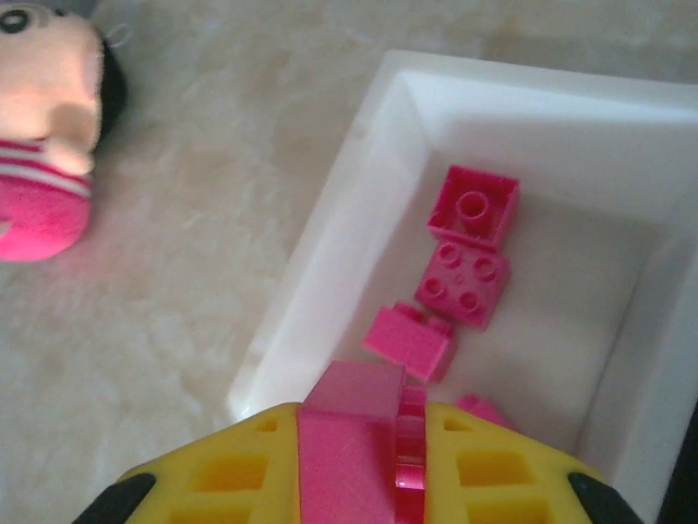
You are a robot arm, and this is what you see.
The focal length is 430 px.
Operator: If the wrist camera were rolled a full turn about its viewing axis before the shot, which side of the pink lego at pixel [464, 281] would the pink plush doll appear on, left or right?
Robot: left
Operator: Excluding the object nearer the left edge of the view, which one remains, the pink lego at pixel [464, 281] or the pink plush doll?
Robot: the pink lego
